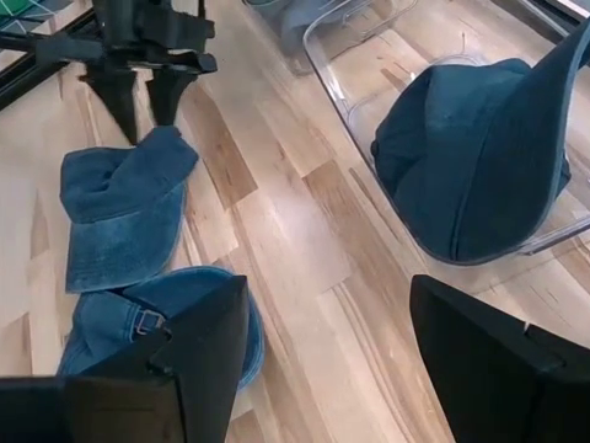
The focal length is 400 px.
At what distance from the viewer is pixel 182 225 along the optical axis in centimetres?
43.5

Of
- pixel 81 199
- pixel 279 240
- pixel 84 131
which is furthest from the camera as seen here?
pixel 84 131

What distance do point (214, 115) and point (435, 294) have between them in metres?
0.451

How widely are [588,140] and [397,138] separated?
15.7cm

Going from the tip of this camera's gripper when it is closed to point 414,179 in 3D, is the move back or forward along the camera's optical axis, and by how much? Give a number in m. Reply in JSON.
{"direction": "forward", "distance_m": 0.190}

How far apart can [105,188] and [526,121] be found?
16.06 inches

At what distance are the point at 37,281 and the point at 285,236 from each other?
31.9 cm

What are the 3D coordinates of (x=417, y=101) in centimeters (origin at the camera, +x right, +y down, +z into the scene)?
(9.8, -9.6, 31.8)

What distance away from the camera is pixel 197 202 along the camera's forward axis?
0.443 meters

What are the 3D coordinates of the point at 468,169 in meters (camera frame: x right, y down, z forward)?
(0.109, -0.033, 0.249)

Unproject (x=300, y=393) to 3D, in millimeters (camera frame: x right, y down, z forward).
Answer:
(5, 137, 318)

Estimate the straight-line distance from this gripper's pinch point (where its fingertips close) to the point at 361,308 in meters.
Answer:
0.232

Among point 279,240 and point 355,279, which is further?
point 279,240

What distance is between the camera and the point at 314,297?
1.145ft

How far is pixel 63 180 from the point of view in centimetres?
46.2

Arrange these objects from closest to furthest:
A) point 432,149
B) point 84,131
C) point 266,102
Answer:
point 432,149 → point 266,102 → point 84,131

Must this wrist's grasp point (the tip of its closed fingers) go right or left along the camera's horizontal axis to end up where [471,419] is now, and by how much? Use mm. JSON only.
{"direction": "right", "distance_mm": 23}

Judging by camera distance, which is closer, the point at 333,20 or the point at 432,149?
the point at 432,149

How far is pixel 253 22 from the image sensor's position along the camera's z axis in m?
0.550

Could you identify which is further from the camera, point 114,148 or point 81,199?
point 114,148

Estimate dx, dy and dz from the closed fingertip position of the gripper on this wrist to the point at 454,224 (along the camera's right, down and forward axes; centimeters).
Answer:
(9.4, -1.7, 15.3)

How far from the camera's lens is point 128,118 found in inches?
15.53

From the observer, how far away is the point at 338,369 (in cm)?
31.6

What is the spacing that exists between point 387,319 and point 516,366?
0.266 metres

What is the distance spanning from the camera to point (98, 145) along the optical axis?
1.804ft

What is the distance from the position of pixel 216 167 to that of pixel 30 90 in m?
0.465

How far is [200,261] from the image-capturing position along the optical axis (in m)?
0.407
